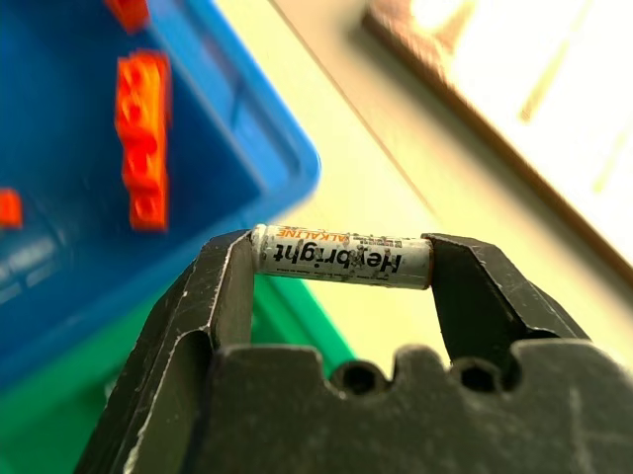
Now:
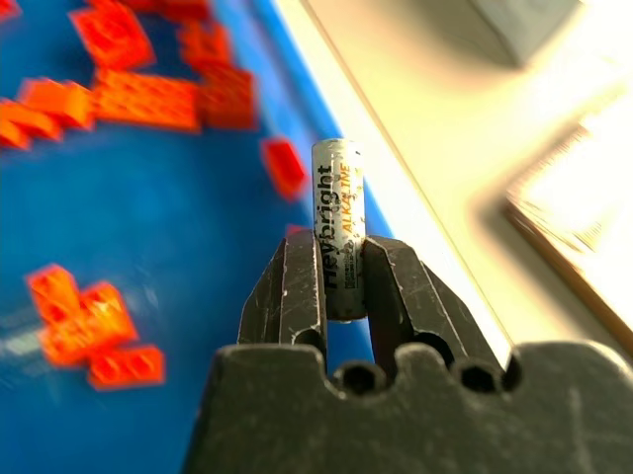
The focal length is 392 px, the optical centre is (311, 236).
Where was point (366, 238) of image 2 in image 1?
on the gripper
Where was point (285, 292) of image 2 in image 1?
on the gripper
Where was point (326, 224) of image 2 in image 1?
moved
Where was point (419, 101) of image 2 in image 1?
out of view
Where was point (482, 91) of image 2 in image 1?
out of view
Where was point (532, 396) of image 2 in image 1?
on the gripper
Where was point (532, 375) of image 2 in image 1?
on the gripper
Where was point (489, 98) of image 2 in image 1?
out of view
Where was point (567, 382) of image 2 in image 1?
on the gripper
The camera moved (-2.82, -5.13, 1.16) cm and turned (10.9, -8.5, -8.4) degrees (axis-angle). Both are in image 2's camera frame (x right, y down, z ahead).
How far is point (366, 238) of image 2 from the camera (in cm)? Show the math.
Same point in image 1: it moves with the camera, so can't triangulate
Depth by eye ≈ 10.7 cm
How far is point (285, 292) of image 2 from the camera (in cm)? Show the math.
Same point in image 1: it moves with the camera, so can't triangulate
Depth by eye ≈ 7.5 cm
